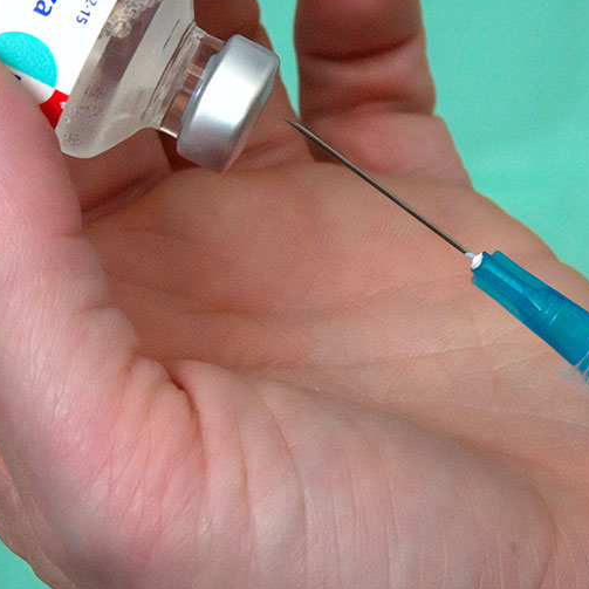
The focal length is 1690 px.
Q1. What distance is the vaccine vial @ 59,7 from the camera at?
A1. 16.2 cm

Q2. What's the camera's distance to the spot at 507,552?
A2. 17.6 cm

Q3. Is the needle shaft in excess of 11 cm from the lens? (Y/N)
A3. Y

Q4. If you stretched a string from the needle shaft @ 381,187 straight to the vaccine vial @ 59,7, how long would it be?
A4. 4.0 cm

